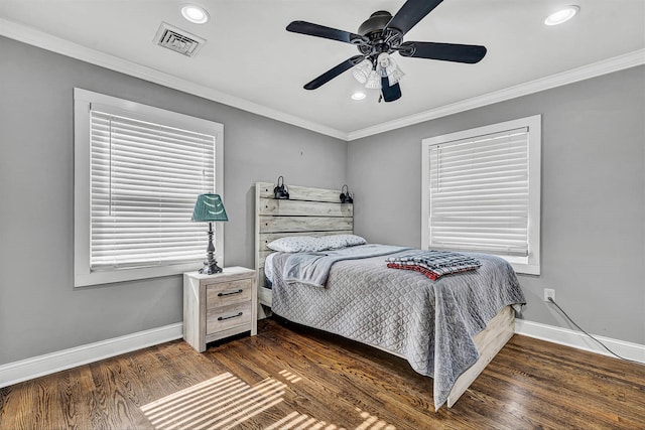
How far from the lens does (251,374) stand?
2217 mm

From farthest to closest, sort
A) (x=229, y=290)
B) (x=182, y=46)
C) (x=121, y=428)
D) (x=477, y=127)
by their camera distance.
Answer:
(x=477, y=127) → (x=229, y=290) → (x=182, y=46) → (x=121, y=428)

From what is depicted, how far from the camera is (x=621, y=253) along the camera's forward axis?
249cm

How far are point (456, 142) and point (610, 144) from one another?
1294 mm

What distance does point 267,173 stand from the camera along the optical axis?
3.60 meters

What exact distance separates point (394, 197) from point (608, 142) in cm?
209

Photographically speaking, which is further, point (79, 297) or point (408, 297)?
point (79, 297)

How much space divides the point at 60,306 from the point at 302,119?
120 inches

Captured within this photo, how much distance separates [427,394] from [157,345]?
224 centimetres

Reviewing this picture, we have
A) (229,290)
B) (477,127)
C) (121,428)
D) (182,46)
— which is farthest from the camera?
(477,127)

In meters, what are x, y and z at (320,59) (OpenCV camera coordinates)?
(-0.01, -1.27, 2.51)

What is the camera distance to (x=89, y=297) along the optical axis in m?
2.39

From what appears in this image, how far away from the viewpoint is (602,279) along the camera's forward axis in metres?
2.58

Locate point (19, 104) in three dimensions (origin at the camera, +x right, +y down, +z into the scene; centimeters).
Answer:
(-211, -77, 212)

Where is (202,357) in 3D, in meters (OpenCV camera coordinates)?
(-0.97, 1.16, 2.47)

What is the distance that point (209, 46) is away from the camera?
2330 millimetres

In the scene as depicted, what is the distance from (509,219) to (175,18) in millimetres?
3301

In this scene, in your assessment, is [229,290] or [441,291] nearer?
[441,291]

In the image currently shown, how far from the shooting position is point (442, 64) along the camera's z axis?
2568 mm

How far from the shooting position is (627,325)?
8.09 feet

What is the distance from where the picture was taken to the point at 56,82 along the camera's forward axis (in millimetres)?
2270

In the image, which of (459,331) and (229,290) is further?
(229,290)

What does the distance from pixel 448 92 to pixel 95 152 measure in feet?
10.7
